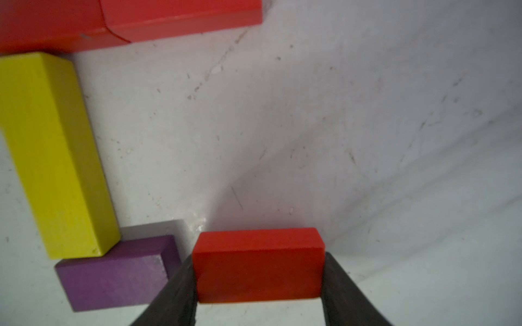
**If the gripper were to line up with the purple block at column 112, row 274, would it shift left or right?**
Pretty sure it's left.

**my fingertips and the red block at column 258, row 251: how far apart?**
About 0.017 metres straight-line.

